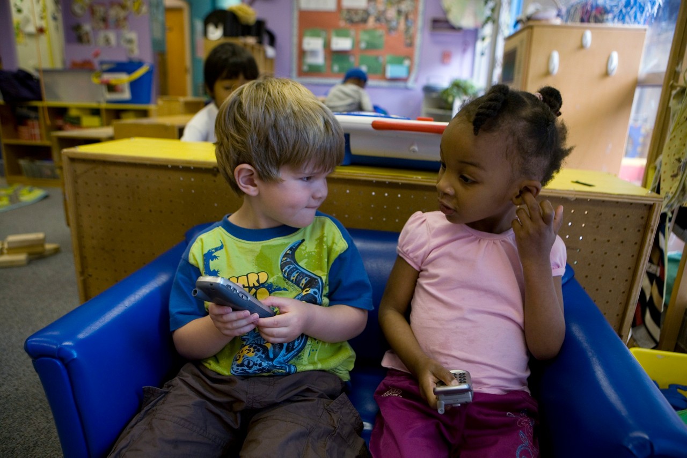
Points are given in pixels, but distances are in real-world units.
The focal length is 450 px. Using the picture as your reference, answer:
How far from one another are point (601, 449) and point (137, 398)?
827 millimetres

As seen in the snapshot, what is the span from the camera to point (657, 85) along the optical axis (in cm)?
215

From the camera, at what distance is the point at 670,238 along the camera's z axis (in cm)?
176

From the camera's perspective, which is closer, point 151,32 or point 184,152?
point 184,152

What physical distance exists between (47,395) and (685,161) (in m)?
1.69

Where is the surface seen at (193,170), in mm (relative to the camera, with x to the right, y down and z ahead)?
(-453, -176, 1353)

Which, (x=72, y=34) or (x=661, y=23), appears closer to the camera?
(x=661, y=23)

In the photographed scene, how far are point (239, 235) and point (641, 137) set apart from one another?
2.78 m

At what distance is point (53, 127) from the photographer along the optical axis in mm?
4871

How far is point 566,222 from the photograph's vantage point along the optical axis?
1.18 m

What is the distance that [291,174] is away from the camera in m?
0.89

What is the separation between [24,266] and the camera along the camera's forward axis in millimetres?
2625

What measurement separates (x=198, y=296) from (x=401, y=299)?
0.46 metres

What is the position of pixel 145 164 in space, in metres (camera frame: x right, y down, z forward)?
(-0.61, -0.20, 1.38)

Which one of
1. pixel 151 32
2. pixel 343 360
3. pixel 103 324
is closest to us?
pixel 103 324

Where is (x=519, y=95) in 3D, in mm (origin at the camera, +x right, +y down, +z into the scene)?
(335, -254, 854)

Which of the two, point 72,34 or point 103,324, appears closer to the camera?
point 103,324

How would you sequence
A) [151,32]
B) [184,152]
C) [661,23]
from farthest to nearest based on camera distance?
1. [151,32]
2. [661,23]
3. [184,152]

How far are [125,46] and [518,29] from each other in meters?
4.99

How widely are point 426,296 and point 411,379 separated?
176mm

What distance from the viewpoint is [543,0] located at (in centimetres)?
305

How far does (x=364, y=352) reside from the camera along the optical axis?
1.15 meters

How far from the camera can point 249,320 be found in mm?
795
